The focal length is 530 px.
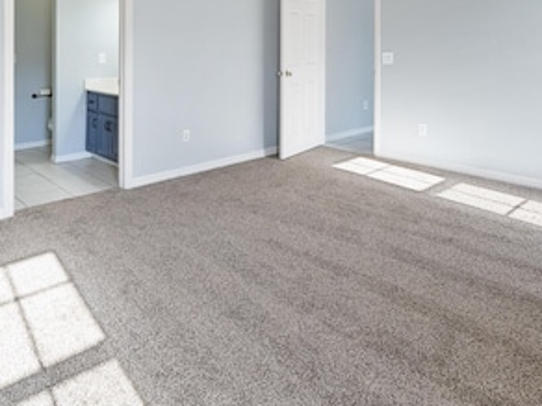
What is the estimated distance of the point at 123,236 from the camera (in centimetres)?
373

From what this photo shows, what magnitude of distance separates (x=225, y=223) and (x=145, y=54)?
1943 mm

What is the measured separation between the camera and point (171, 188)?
498 cm

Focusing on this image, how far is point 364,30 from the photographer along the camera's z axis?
7.36 meters

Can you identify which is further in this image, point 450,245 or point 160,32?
point 160,32

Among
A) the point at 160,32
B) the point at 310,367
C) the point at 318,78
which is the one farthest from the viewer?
the point at 318,78

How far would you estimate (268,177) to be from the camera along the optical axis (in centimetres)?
528

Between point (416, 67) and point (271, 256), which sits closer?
point (271, 256)

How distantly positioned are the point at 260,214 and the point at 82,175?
240 cm

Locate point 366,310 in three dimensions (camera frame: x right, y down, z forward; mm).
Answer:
(474, 520, 2598)

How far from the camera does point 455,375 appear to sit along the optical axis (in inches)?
80.8

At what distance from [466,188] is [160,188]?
279 centimetres

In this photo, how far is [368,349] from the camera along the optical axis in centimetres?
226

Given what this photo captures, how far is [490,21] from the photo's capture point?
15.3 ft

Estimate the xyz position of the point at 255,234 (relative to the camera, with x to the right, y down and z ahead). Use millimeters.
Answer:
(-95, 211, 3706)

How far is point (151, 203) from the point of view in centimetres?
452

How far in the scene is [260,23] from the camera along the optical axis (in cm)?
582

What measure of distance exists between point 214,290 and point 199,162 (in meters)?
2.87

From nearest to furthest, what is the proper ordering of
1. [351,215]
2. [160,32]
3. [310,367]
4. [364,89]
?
[310,367]
[351,215]
[160,32]
[364,89]

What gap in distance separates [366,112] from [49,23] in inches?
171

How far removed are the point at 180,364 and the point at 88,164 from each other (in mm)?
4435

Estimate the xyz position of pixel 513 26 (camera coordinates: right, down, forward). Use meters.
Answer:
(2.15, -1.57, 4.51)

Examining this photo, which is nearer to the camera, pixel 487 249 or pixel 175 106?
pixel 487 249
